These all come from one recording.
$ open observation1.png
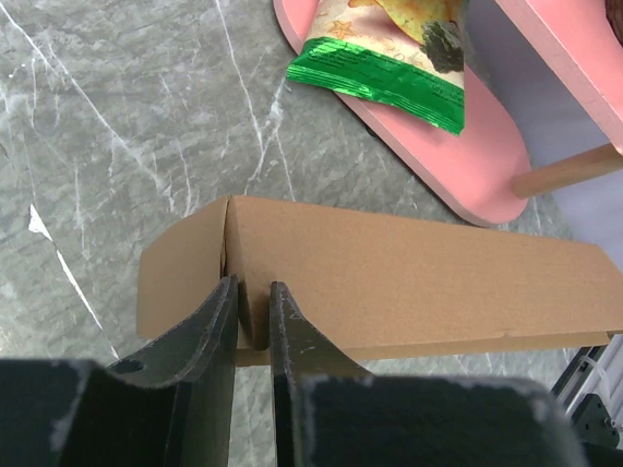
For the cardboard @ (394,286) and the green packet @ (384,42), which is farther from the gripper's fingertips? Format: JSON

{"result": "green packet"}

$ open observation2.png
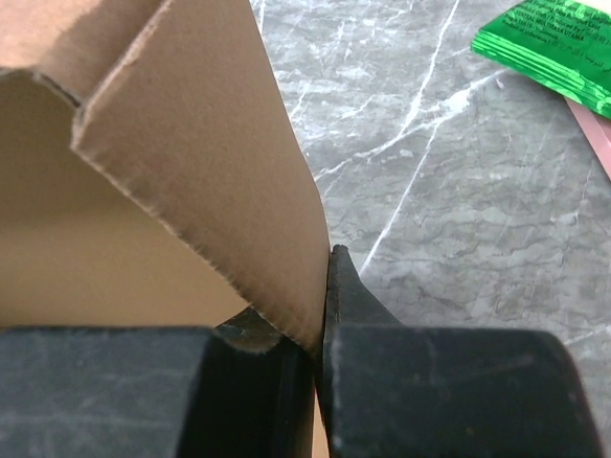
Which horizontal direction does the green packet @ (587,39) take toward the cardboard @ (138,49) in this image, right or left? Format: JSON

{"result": "left"}

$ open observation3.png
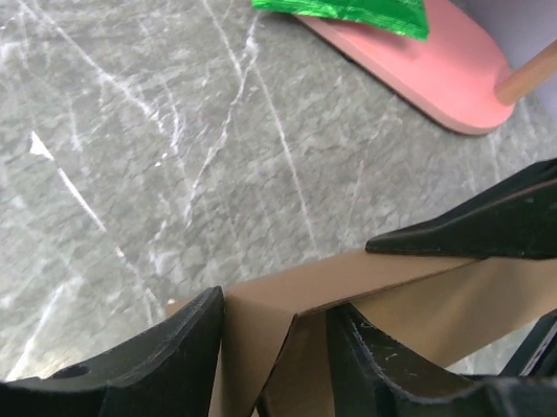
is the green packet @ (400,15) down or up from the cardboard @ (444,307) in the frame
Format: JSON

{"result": "up"}

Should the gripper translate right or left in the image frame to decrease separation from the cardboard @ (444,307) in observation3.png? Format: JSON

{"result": "right"}

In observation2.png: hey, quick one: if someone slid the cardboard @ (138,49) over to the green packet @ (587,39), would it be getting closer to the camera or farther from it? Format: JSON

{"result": "farther"}

